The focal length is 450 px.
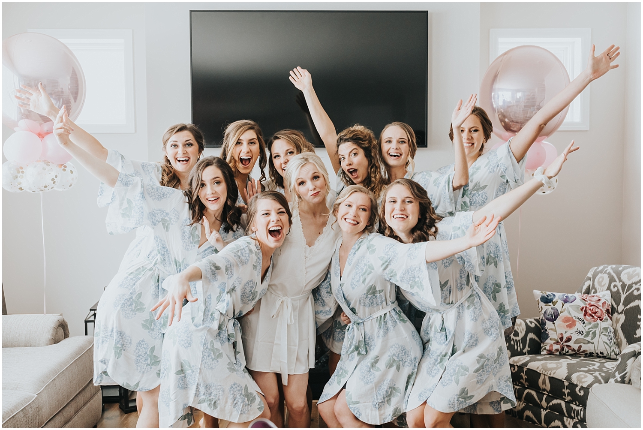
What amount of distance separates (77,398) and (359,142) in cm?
182

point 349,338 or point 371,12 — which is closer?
point 349,338

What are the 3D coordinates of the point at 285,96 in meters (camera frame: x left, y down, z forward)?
(0.24, -0.81, 3.11)

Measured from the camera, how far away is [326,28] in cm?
308

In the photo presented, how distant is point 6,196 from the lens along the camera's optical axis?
326 centimetres

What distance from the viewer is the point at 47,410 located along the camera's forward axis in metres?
1.88

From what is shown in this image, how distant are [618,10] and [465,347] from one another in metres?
3.04

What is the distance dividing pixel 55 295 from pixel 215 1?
2.42 meters

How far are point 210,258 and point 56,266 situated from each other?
229 cm

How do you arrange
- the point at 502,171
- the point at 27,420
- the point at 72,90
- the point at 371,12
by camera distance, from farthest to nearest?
the point at 371,12
the point at 72,90
the point at 502,171
the point at 27,420

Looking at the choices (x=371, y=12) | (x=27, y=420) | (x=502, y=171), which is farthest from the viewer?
(x=371, y=12)

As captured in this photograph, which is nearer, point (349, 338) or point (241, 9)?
point (349, 338)

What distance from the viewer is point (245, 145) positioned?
2.28 m

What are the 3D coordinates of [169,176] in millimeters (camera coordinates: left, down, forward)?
(720, -181, 2154)

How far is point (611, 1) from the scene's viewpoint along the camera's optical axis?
3.28 meters

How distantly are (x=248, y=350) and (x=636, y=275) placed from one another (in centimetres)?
204

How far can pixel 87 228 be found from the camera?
3312mm

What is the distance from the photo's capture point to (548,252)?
3.48m

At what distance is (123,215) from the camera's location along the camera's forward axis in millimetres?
1805

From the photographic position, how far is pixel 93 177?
128 inches

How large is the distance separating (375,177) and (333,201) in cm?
28

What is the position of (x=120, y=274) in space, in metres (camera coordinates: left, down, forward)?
(0.90, 0.27, 2.02)

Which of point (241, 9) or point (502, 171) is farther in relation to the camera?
point (241, 9)
